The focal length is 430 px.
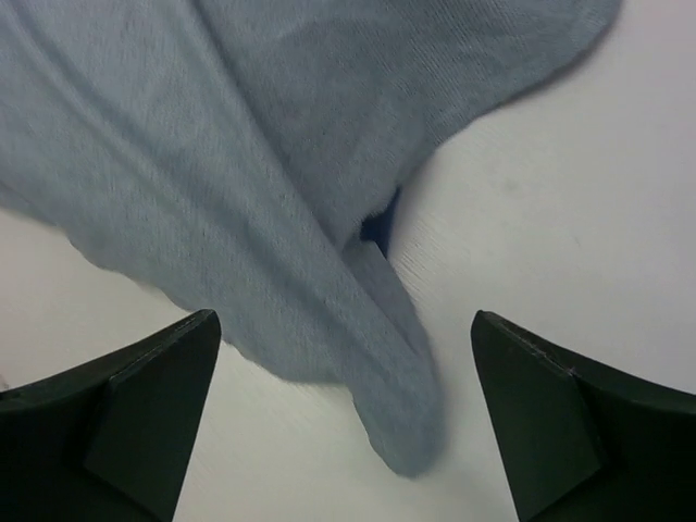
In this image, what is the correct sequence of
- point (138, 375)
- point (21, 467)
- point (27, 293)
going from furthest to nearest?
point (27, 293) > point (138, 375) > point (21, 467)

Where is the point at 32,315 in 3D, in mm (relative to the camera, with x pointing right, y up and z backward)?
(-314, -52, -424)

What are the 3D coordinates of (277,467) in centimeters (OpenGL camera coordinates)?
(-5.0, -16.9, -34.7)

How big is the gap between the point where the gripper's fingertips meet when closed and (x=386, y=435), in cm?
16.5

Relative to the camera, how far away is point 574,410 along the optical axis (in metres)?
0.08

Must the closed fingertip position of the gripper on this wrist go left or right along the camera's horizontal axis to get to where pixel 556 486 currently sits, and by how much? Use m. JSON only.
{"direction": "right", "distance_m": 0.045}

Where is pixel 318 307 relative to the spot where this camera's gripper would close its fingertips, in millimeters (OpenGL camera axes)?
(-13, -7, -128)

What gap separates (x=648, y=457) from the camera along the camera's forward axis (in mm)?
58

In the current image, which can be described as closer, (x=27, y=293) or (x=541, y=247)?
(x=541, y=247)

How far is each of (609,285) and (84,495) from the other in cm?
33.9

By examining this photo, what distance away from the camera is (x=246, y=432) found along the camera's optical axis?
0.36 metres

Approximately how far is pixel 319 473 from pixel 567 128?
13.57 inches

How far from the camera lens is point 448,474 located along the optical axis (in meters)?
0.32

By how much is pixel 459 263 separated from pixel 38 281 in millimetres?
418

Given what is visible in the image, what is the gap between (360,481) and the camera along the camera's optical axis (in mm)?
332

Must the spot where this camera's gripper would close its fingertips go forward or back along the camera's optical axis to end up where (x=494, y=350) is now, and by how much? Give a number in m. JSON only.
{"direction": "back", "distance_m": 0.028}

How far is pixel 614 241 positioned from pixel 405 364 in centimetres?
18.8

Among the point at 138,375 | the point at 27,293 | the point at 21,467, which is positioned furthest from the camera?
the point at 27,293

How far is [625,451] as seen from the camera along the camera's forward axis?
6.3 centimetres

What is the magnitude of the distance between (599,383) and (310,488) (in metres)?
0.32

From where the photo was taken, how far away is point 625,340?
0.30 metres

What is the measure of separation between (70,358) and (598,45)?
1.816 feet

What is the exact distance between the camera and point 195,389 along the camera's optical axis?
124 millimetres

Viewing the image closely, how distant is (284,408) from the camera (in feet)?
1.16

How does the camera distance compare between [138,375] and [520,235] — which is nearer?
[138,375]

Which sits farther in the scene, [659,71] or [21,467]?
[659,71]

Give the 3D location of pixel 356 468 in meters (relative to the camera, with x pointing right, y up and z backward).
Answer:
(0.015, -0.164, -0.335)
